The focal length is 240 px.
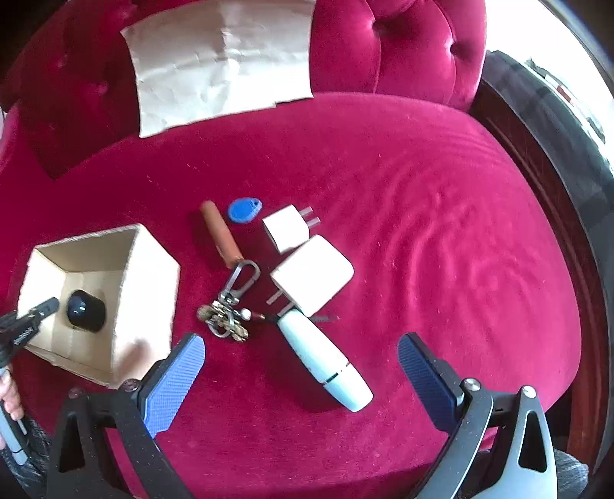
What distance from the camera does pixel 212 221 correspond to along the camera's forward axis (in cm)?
20.6

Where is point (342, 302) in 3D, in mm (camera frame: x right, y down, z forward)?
(32, 31, 191)

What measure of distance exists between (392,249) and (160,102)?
1.434 ft

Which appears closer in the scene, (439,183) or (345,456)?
(345,456)

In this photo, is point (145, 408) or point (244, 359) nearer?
point (145, 408)

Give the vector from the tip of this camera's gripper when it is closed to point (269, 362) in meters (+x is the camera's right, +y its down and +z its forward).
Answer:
(-0.029, 0.040, 0.042)

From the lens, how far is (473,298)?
194 millimetres

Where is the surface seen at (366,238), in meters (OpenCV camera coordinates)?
(0.059, -0.025, 0.214)

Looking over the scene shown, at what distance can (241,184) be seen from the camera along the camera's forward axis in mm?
240

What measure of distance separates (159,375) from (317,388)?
12.6 centimetres

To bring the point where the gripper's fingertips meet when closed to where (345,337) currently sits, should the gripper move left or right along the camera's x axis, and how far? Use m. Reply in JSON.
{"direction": "right", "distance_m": 0.032}

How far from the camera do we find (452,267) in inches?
8.13

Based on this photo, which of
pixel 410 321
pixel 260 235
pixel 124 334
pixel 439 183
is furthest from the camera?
pixel 439 183

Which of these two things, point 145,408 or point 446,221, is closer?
point 145,408

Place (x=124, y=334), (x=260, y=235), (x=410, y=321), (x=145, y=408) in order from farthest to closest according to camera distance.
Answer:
(x=260, y=235), (x=410, y=321), (x=124, y=334), (x=145, y=408)

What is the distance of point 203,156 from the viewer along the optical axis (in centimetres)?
26.2

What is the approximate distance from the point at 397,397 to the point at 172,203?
29.8 cm

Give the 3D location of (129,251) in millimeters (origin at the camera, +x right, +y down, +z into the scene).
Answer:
(-156, -12, 167)

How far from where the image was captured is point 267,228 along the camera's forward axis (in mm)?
193

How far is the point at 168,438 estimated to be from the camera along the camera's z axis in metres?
0.137

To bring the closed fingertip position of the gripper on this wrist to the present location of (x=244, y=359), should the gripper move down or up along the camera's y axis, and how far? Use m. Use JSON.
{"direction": "down", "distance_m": 0.038}

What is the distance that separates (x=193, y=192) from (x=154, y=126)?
0.712 feet

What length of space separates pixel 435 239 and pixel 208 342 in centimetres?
23.9

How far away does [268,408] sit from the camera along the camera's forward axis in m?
0.156

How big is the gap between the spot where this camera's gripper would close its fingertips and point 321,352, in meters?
0.036

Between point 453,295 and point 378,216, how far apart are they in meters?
0.110

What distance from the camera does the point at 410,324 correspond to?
0.603 ft
